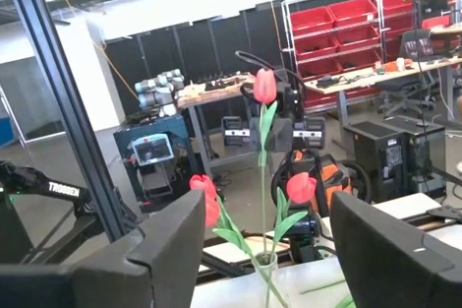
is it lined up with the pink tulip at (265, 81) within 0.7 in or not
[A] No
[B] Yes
[A]
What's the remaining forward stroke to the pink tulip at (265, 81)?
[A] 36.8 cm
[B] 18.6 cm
[A]
